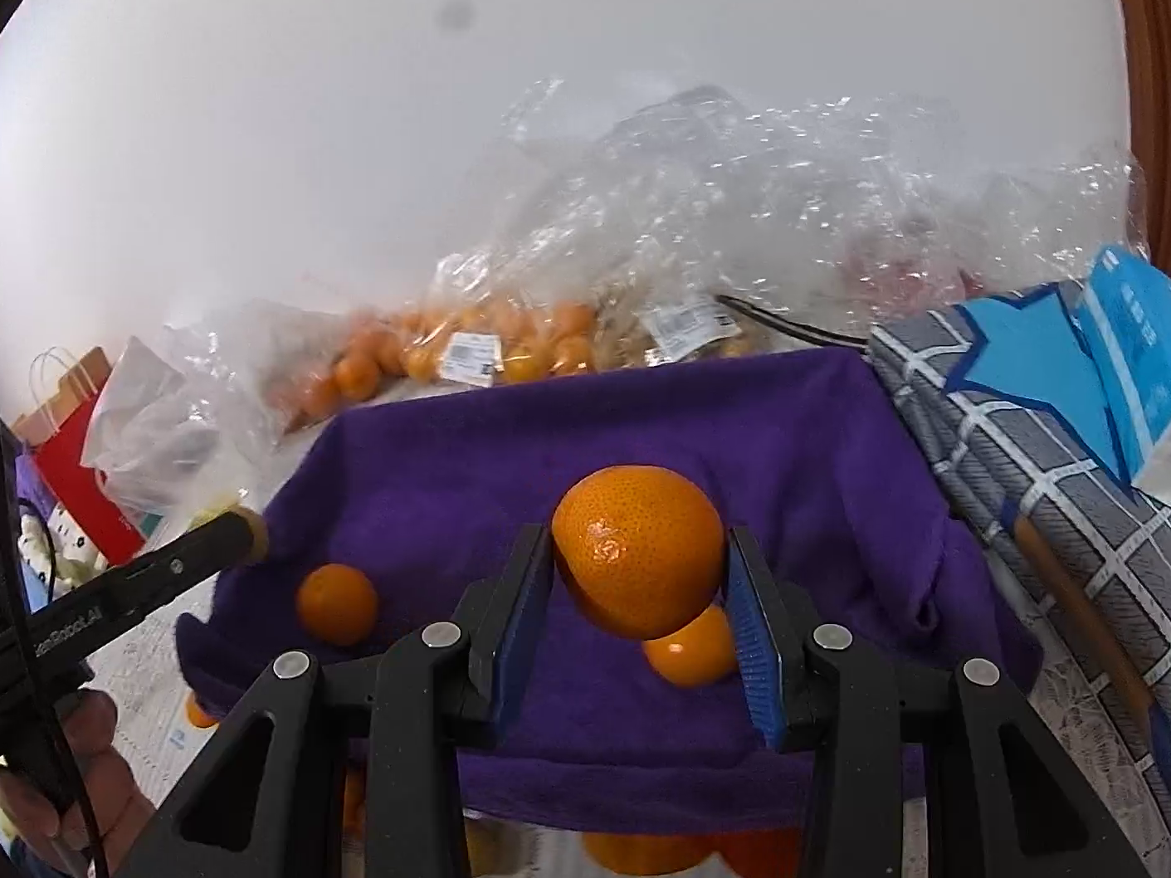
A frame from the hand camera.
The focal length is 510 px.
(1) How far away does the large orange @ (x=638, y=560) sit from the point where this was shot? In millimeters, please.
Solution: The camera is 103 mm from the large orange @ (x=638, y=560).
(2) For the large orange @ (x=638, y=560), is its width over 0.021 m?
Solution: Yes
